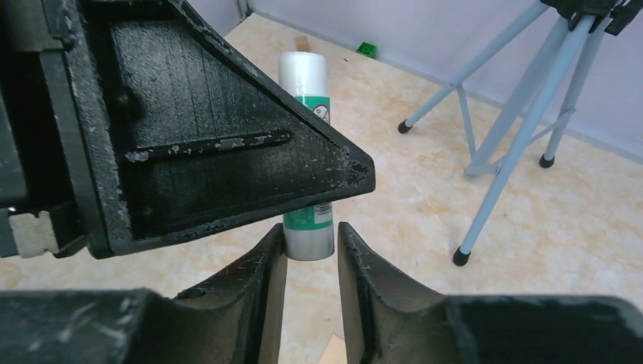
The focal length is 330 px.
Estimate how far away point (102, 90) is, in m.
0.07
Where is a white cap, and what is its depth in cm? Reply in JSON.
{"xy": [302, 64], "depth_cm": 11.1}
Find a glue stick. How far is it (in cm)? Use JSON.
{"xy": [308, 231], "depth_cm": 11.9}
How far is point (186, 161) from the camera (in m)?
0.09
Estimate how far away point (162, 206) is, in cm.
9.3
